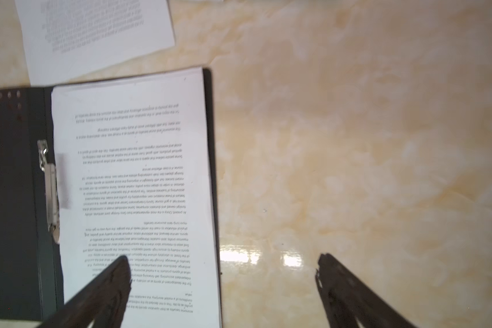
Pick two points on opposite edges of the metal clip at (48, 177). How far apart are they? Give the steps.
Real span ≈ 13.2 cm
Opposite edges: (43, 139), (58, 243)
Span in the image = √((58 − 43)² + (243 − 139)²) = 105 px
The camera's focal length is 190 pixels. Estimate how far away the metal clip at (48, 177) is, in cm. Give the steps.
Distance from the camera = focal length × real span / span in the image = 190 × 13.2 / 105 = 23.9 cm
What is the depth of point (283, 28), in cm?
21.8
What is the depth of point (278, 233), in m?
0.225
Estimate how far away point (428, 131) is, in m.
0.200
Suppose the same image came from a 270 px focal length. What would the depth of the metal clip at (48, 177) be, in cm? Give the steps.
Distance from the camera = focal length × real span / span in the image = 270 × 13.2 / 105 = 33.9 cm
